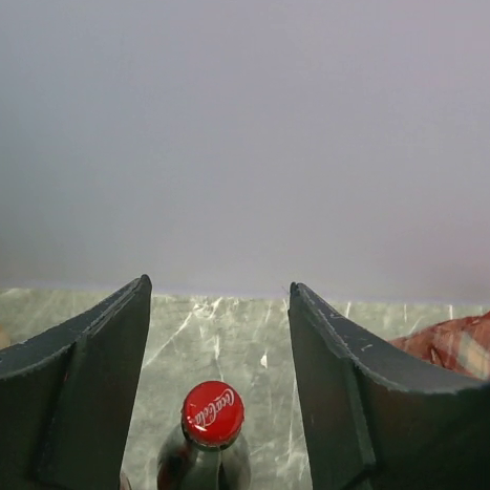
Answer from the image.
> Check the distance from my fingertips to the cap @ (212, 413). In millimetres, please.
Approx. 64 mm
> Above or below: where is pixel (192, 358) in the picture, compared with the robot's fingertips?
Below
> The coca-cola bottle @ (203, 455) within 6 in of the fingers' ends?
Yes
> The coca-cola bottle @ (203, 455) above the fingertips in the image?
No
